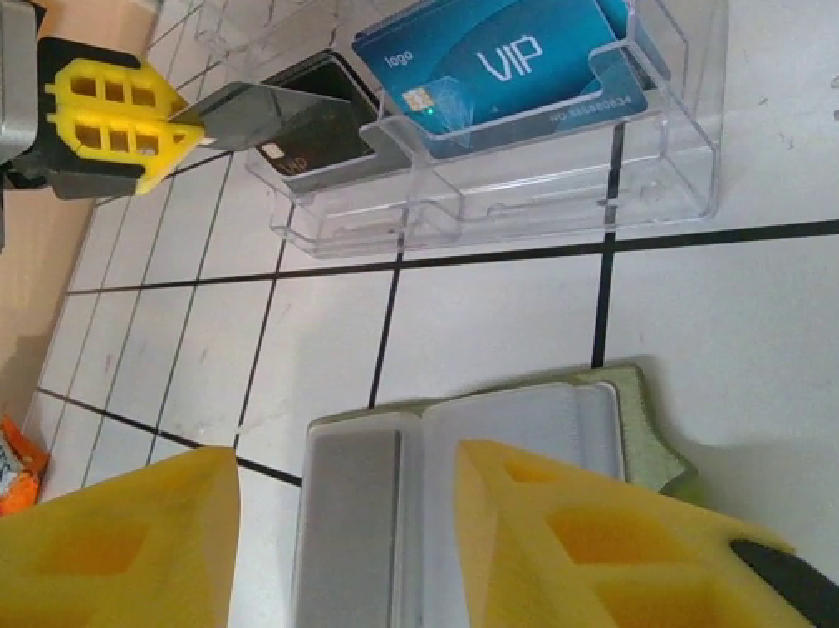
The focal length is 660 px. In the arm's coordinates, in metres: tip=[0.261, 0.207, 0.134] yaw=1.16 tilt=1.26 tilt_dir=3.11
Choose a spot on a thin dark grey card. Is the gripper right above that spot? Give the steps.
Thin dark grey card: at (271, 112)
Spot straight below the gripper: (732, 566)
Offset right in the image ≈ -0.091 m
Offset up in the image ≈ 0.176 m
Image right, in the arm's axes = (cos(yaw), sin(yaw)) = (cos(1.16), sin(1.16)) = (0.399, 0.917)
Image up, in the arm's axes = (-sin(yaw), cos(yaw)) = (-0.917, 0.399)
Move = offset right × image right + offset up × image up = -0.091 × (0.399, 0.917) + 0.176 × (-0.917, 0.399) = (-0.198, -0.013) m
Target = tip + move = (0.261, 0.207) + (-0.198, -0.013) = (0.063, 0.194) m
Length of the move = √((-0.198)² + (-0.013)²) = 0.198 m
Lined up (within 0.02 m)? 0.198 ≥ 0.02, so no
